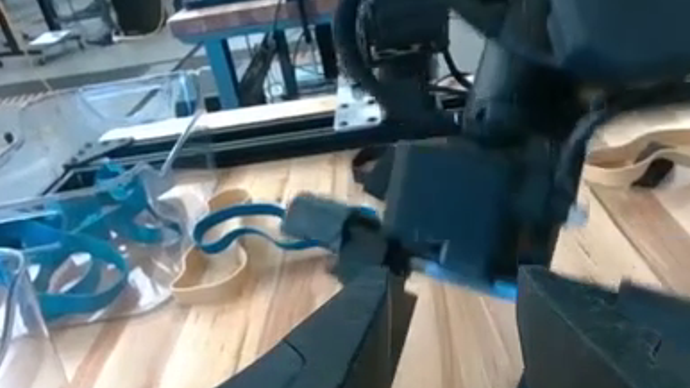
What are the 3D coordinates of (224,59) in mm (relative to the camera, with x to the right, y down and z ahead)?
(-324, -367, 1631)

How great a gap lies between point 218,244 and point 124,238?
0.092m

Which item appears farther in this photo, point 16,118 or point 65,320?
point 16,118

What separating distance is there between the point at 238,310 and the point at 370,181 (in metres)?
0.163

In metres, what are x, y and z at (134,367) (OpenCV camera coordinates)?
(-0.129, 0.108, 0.376)

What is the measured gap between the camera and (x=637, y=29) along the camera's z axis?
15.2 cm

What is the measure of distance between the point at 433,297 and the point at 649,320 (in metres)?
0.191

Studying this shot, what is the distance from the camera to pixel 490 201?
0.187 m

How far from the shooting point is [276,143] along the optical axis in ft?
2.017

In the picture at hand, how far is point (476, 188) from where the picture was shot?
7.42 inches

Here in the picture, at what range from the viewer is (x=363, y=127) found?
601 millimetres

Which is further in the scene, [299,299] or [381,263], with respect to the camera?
[299,299]

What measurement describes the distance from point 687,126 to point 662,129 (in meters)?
0.024

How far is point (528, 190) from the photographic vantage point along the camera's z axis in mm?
187

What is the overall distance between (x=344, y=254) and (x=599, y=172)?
29.3 centimetres

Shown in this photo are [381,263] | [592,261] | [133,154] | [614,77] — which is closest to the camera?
[614,77]

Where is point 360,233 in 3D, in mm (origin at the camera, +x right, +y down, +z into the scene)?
(7, 17, 251)

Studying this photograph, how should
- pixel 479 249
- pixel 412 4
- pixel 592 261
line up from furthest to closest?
1. pixel 412 4
2. pixel 592 261
3. pixel 479 249

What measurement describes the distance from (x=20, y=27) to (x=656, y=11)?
5.981 metres

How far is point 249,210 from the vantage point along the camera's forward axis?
0.494 metres

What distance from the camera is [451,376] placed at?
12.41 inches

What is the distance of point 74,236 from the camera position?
47.9 centimetres

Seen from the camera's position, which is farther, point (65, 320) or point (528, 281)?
point (65, 320)
